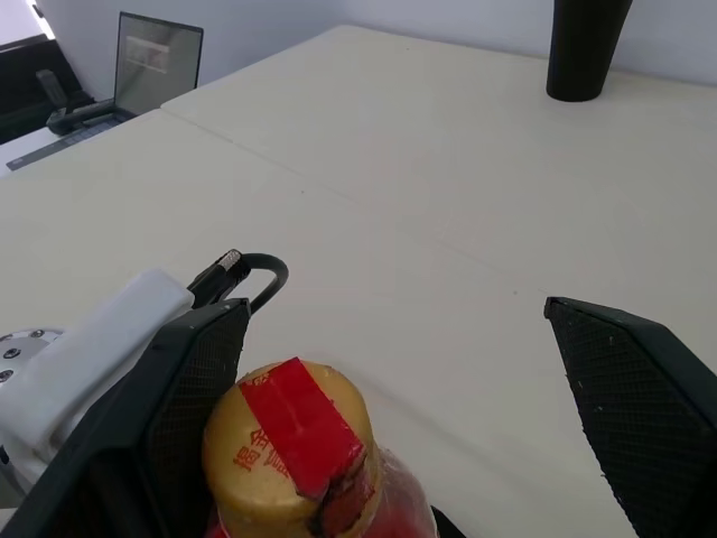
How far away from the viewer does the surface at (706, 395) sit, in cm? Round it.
It's roughly 6 cm from the lens.
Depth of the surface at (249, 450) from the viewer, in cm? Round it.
It's roughly 7 cm from the lens.
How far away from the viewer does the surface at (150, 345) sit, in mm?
Somewhere near 73 mm.
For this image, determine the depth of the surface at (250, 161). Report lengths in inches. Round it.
Around 21 in.
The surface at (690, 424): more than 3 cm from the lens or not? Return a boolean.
True
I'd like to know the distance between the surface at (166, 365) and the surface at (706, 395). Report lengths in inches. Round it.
3 in
